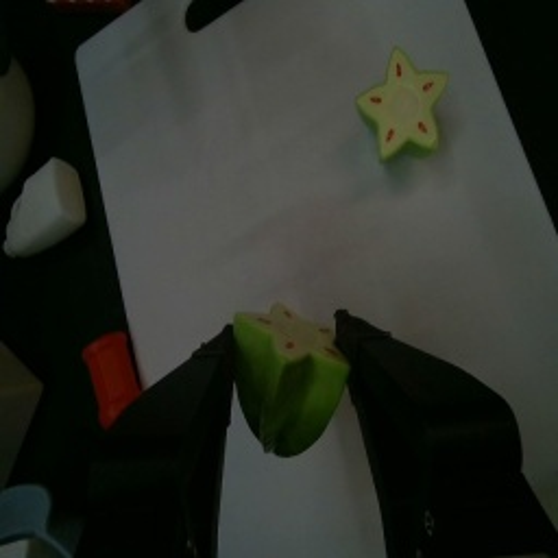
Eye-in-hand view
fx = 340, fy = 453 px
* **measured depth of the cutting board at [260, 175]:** 22 cm.
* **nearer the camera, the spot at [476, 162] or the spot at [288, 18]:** The spot at [476, 162].
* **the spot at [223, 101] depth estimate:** 23 cm.
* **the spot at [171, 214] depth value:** 23 cm.
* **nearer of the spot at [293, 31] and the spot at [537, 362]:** The spot at [537, 362].
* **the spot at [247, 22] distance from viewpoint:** 23 cm.
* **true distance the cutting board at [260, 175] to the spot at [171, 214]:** 7 cm.
